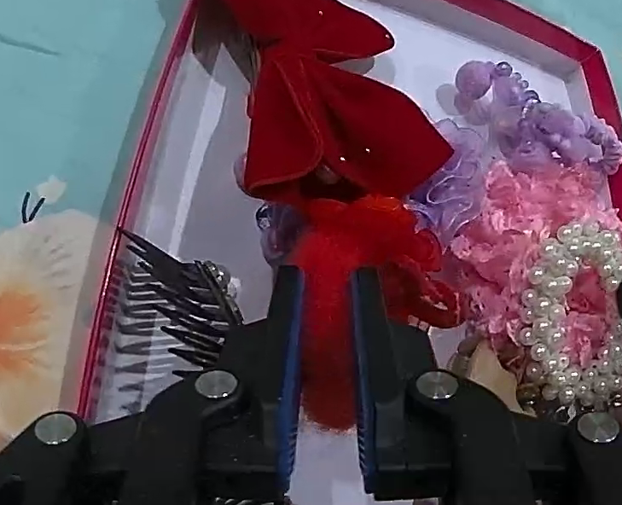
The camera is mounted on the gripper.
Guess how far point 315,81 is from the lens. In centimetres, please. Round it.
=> 15 centimetres
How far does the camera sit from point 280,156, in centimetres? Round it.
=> 13 centimetres
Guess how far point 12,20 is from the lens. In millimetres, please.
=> 165 millimetres
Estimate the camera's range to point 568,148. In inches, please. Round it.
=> 7 inches
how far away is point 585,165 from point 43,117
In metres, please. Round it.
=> 0.21 metres
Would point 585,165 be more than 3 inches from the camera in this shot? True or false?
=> true
